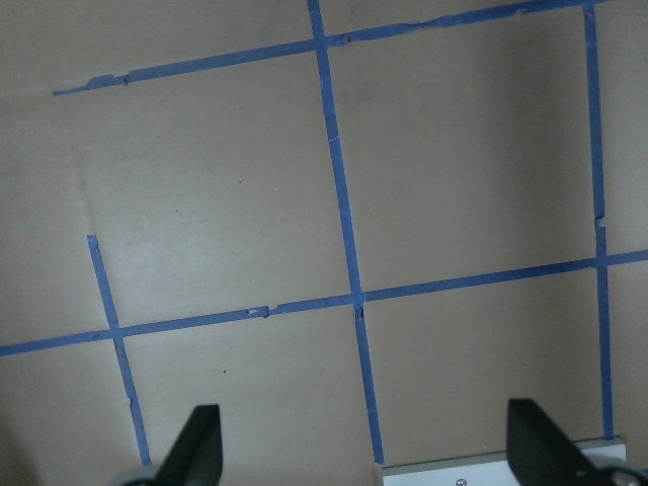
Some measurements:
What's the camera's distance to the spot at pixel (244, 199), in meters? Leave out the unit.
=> 0.448
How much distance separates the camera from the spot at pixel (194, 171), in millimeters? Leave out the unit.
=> 443
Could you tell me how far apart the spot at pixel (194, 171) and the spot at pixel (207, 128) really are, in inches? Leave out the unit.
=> 1.7
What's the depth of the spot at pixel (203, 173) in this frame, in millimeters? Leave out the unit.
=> 444
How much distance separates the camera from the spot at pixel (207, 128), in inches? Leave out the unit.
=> 17.1
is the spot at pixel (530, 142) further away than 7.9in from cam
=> Yes.
